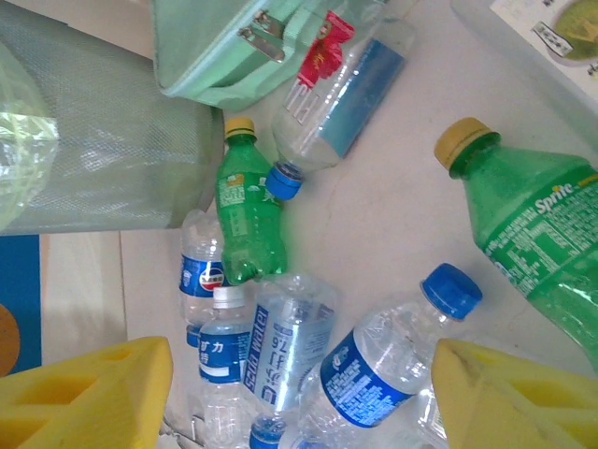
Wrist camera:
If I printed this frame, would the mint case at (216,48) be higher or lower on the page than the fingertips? Higher
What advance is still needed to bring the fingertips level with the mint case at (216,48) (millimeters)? 264mm
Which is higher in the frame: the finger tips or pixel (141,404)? The finger tips
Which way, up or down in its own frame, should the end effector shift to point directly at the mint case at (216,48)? Up
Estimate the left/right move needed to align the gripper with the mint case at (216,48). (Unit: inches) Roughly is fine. Left: 3in
